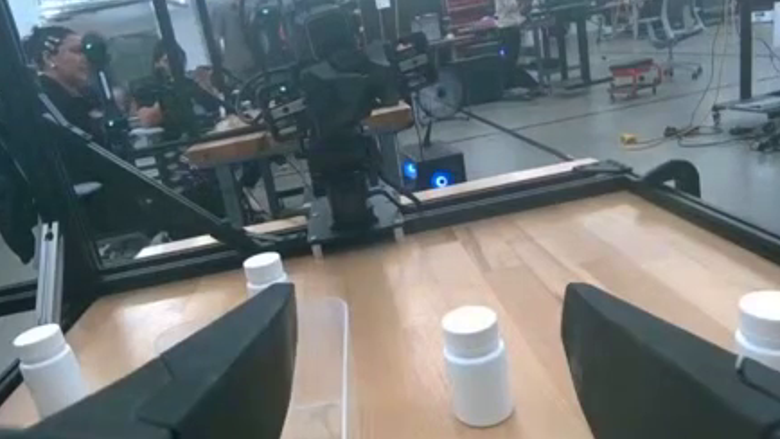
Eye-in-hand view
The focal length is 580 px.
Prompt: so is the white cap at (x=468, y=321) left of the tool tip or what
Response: nope

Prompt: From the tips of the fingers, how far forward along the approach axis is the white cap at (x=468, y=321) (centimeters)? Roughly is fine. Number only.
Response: 24

